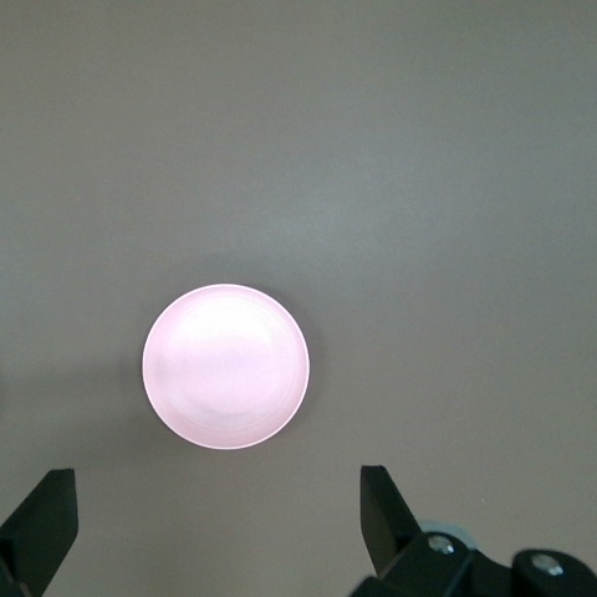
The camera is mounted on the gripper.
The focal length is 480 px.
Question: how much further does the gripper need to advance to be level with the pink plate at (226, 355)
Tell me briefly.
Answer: Approx. 421 millimetres.

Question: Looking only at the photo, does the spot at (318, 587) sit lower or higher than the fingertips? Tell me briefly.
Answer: The spot at (318, 587) is lower in the photo.

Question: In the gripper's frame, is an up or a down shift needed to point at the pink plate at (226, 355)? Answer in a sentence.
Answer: The gripper should go down.

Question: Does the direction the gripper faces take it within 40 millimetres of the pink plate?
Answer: no

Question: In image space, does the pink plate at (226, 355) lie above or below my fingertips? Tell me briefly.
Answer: In the 2D image, the pink plate at (226, 355) is above the fingertips.

